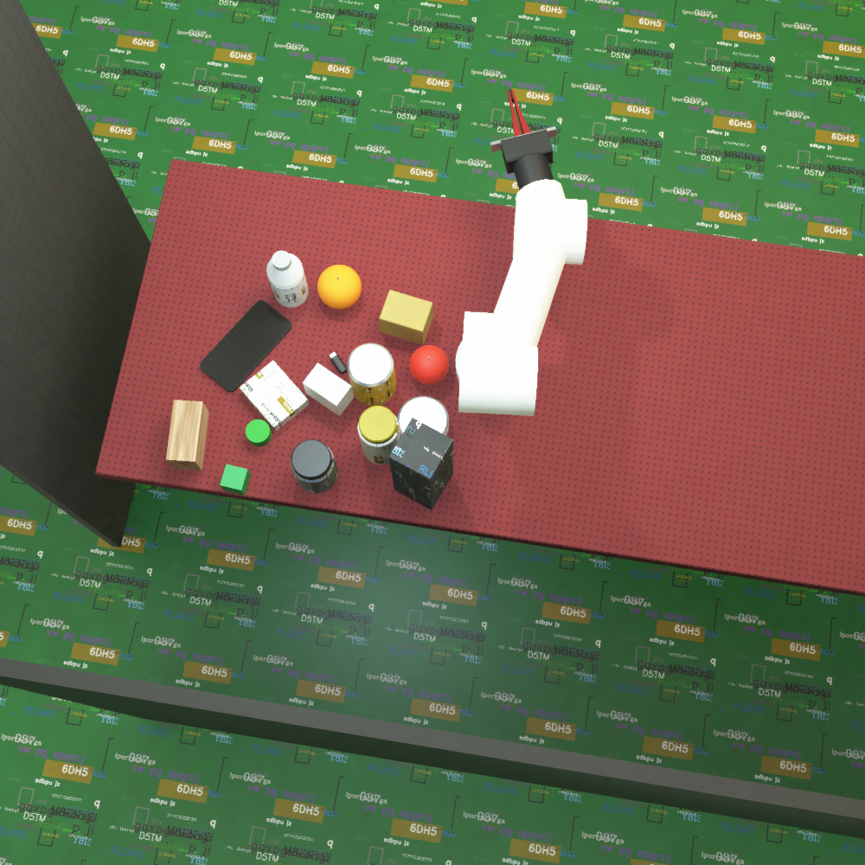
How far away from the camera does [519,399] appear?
1.770 meters

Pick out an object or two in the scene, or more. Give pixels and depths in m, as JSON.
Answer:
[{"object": "jar", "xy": [314, 466], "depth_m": 1.949}, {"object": "phone", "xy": [246, 345], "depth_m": 2.101}]

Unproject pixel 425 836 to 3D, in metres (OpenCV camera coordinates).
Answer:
(-0.015, 0.831, 2.567)

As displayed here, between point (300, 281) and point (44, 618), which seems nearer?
point (300, 281)

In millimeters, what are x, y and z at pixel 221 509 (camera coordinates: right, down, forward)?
(-468, 169, 2764)

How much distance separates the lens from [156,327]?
83.50 inches

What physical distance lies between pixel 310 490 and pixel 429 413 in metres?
0.230

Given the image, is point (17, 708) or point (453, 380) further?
point (17, 708)

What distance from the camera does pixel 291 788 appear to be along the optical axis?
259.7cm

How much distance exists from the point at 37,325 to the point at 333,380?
50.7cm

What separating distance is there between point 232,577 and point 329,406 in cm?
79.7

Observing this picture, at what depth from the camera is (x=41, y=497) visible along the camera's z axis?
277.6cm

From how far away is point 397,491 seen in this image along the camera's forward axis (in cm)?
203.6

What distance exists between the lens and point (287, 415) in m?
2.047

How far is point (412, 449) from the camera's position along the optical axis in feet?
6.031

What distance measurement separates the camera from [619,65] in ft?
10.038

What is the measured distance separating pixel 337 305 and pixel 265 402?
0.664ft

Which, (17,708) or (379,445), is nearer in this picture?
(379,445)
